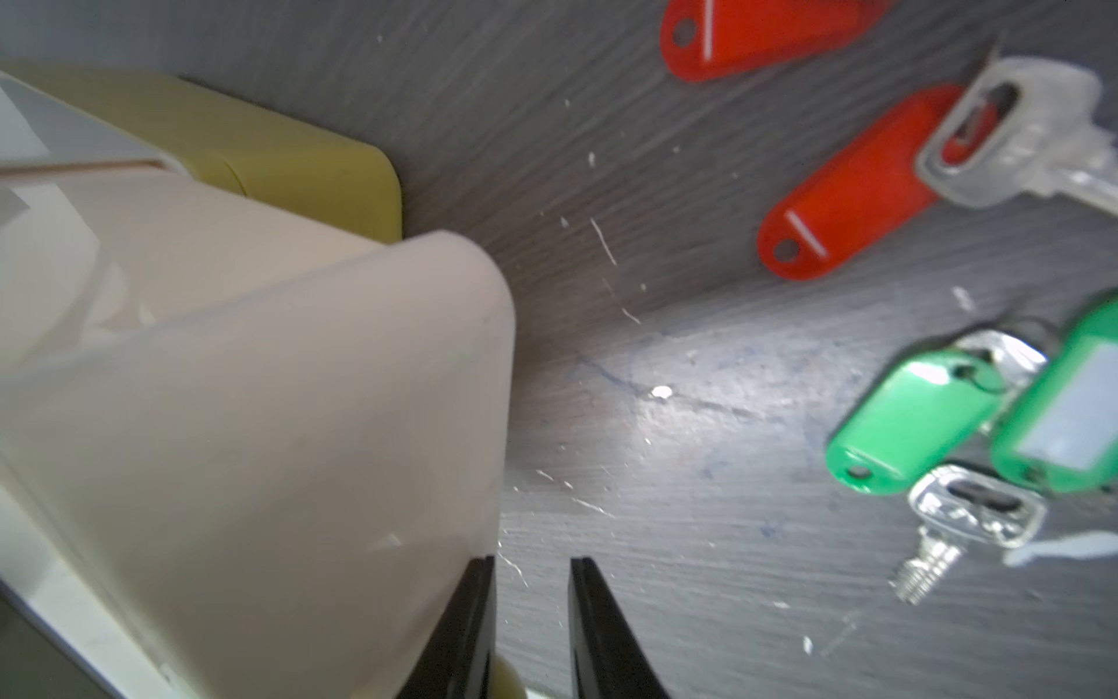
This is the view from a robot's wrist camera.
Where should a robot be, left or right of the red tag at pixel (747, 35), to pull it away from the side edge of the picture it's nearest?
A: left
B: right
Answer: A: left
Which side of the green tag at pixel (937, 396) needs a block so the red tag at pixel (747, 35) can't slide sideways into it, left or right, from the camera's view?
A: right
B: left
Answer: B: left
